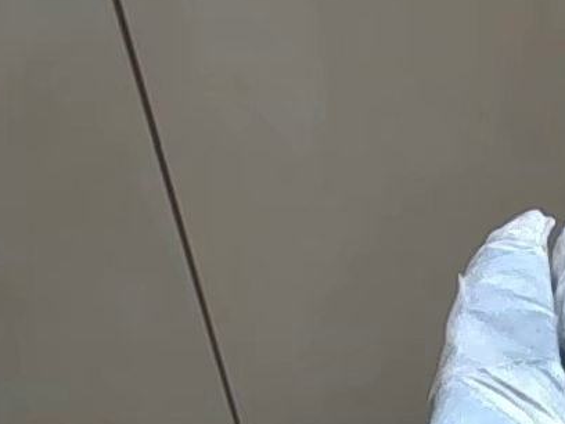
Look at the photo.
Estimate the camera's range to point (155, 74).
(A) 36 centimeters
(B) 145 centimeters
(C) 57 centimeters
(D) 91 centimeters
C
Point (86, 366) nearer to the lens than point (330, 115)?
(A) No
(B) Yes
A
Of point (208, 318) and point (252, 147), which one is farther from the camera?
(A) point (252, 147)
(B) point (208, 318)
B
